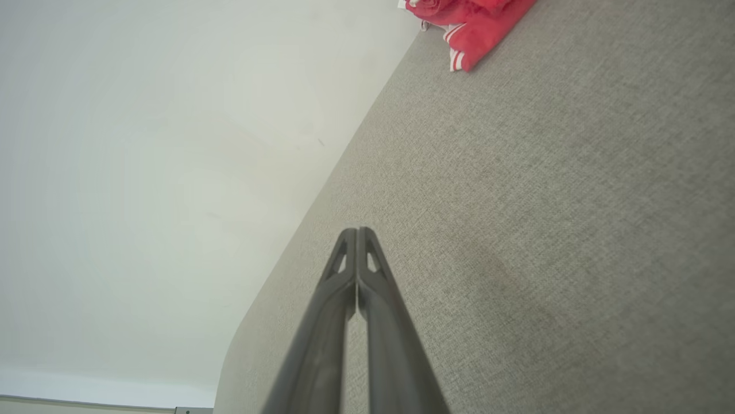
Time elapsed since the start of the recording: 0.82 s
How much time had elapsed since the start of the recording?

The time elapsed since the start of the recording was 0.82 s.

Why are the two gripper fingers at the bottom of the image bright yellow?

The gripper fingers are not bright yellow; they are grey.

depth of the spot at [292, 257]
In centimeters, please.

45.6 cm.

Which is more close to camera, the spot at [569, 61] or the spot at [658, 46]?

The spot at [658, 46].

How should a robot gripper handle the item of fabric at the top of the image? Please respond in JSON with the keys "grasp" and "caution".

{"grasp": "Pinch a raised fold of the fabric between the fingertips and lift slowly.", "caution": "Avoid catching the surface underneath when closing the fingers."}

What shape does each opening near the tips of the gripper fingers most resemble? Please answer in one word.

Triangle

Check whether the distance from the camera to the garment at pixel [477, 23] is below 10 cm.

No.

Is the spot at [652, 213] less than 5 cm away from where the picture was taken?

No.

